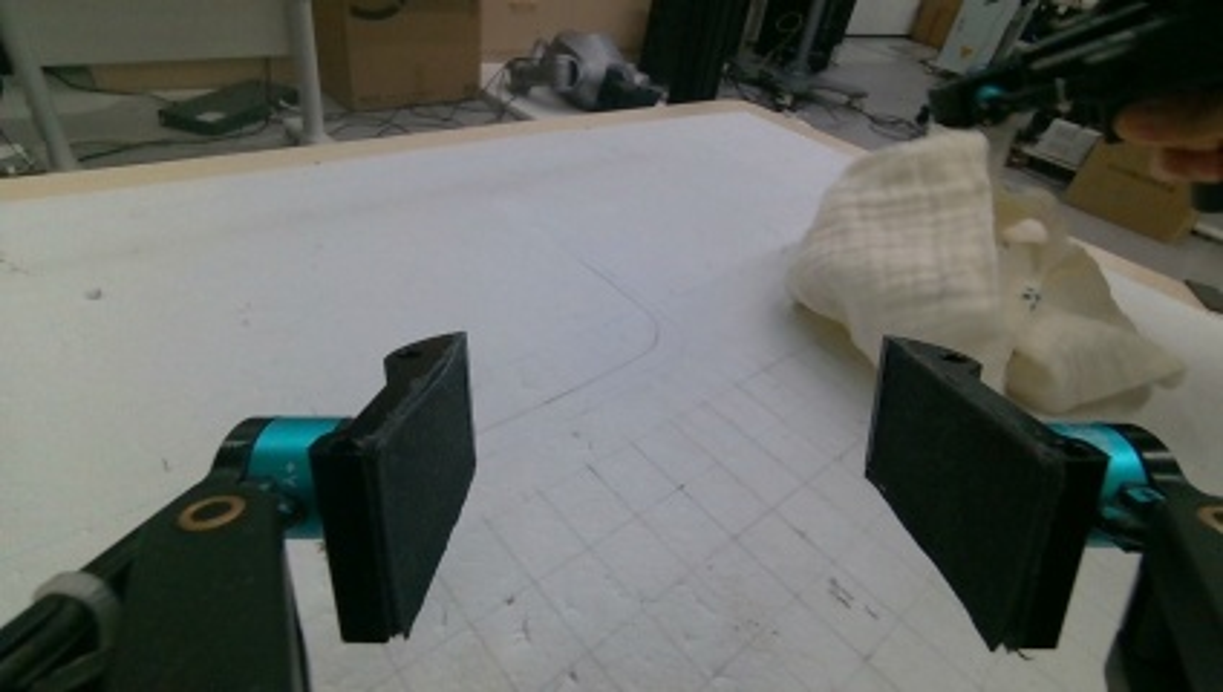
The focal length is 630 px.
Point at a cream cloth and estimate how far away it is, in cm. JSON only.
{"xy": [941, 260], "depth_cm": 25.4}
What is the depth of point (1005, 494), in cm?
7.2
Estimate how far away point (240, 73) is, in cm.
208.2
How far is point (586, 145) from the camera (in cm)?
45.7
